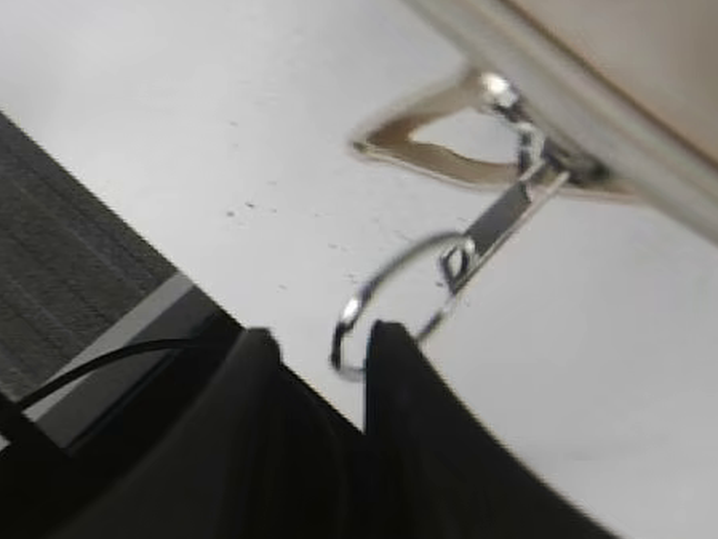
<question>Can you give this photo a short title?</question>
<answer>Metal ring above a white surface</answer>
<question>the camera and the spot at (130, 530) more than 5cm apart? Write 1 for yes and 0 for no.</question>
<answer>1</answer>
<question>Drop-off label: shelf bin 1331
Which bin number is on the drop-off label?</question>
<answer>Bin 1331</answer>
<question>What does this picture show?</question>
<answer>A close-up of a shiny metal ring on a flat metal tab, attached to a beige item over a white surface, with dark gripper fingers near the ring.</answer>
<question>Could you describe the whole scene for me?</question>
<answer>A beige item sits at the upper right of a white surface marked with small dark specks, with a tan loop and a silver tab and ring hanging from it. Two dark gripper fingers reach in from the bottom, close to the ring. On the left there is a dark grey textured area and a thin black cable.</answer>
